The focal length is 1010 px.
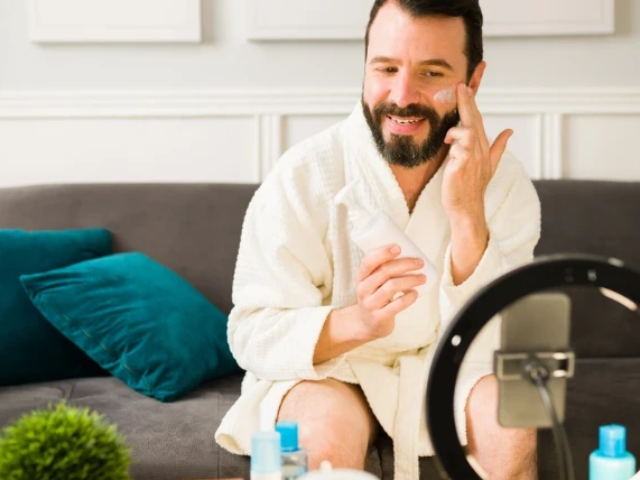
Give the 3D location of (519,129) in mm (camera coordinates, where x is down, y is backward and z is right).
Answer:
(-298, -2748, 539)

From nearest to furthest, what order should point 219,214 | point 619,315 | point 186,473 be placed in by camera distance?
point 619,315 → point 186,473 → point 219,214

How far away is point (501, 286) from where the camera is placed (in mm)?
880

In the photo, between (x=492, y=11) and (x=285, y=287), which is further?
(x=492, y=11)

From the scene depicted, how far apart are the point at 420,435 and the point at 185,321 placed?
61 cm

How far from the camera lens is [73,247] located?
7.45ft

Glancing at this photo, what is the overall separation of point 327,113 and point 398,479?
4.13 feet

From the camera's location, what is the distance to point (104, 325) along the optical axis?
6.70 feet

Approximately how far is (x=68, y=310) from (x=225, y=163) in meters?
0.80

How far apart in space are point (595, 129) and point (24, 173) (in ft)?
5.10

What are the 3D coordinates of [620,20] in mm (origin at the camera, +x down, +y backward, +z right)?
(-593, -2767, 812)

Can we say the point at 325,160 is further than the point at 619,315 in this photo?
Yes

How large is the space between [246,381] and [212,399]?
0.16 m

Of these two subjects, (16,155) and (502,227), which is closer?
(502,227)

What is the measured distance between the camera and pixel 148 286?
214 centimetres

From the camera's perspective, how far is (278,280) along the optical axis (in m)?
1.78

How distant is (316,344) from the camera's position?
5.54 ft

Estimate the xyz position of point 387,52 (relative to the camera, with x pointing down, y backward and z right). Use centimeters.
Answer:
(-33, -178, 12)

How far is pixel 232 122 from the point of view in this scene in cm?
272

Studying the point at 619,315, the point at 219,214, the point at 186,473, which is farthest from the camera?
the point at 219,214

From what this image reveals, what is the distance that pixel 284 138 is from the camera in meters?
2.72

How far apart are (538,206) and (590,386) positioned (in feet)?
2.62

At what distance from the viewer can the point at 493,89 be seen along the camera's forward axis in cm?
273
